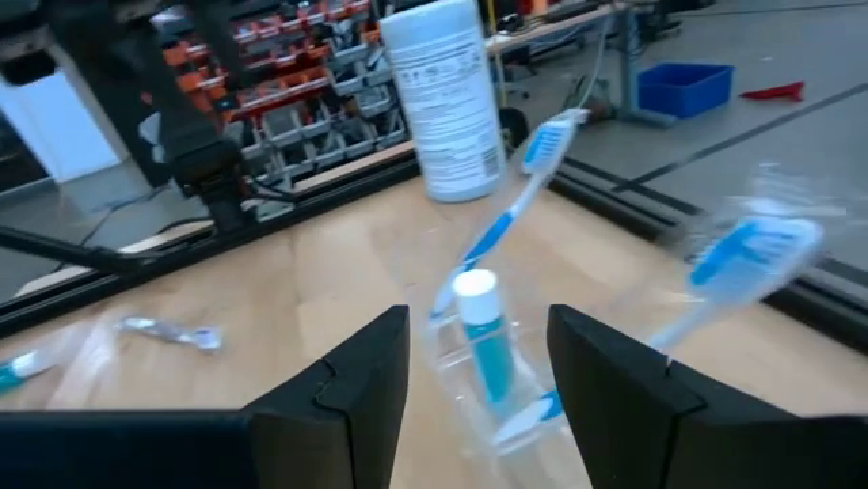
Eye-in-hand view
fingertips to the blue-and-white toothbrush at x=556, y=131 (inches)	5.3
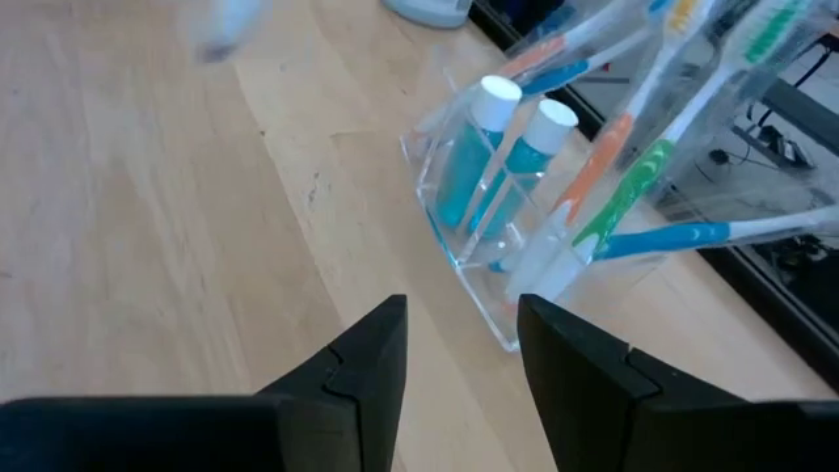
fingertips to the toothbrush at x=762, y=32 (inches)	5.8
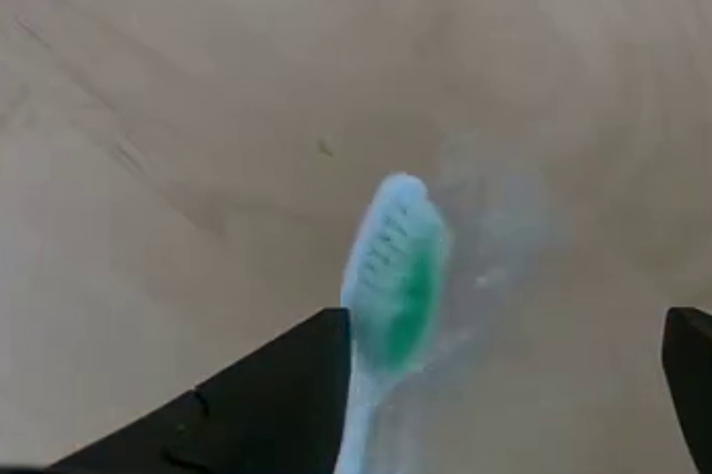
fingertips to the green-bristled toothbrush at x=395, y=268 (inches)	1.0
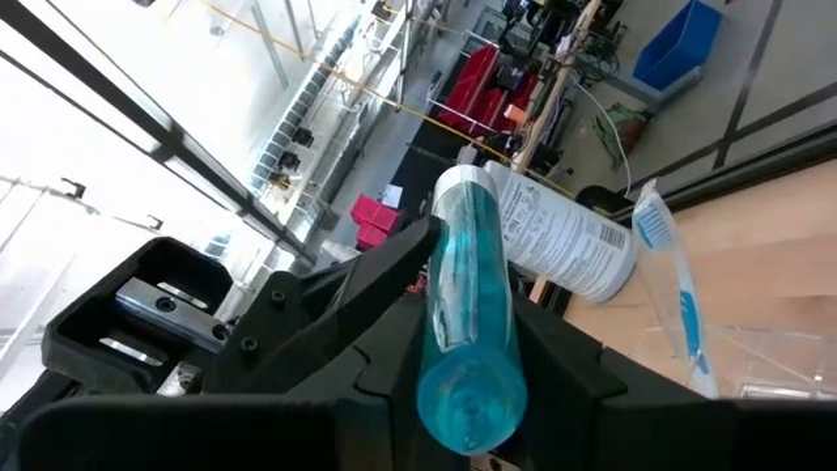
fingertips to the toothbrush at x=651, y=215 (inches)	5.8
